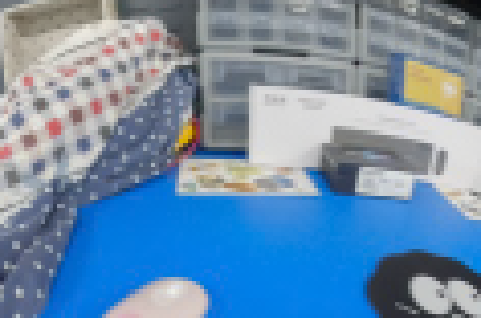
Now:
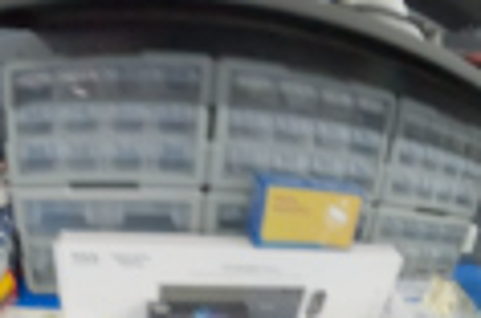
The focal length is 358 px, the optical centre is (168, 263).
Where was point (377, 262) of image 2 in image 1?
[478, 135]
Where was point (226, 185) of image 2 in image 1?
[370, 61]
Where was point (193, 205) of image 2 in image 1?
[348, 74]
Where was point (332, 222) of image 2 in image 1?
[446, 93]
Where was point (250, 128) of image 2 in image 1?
[382, 23]
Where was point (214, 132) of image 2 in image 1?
[359, 22]
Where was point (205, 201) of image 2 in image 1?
[357, 72]
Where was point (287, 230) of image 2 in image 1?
[419, 93]
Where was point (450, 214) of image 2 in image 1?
out of view
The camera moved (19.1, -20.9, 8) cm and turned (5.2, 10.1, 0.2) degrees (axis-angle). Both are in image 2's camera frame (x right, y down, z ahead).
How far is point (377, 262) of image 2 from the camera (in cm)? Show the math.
In image 1: (478, 135)
Lens distortion: too large to triangulate
Depth ≈ 49.7 cm
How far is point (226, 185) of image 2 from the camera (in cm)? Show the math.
In image 1: (370, 61)
Lens distortion: too large to triangulate
Depth ≈ 50.3 cm
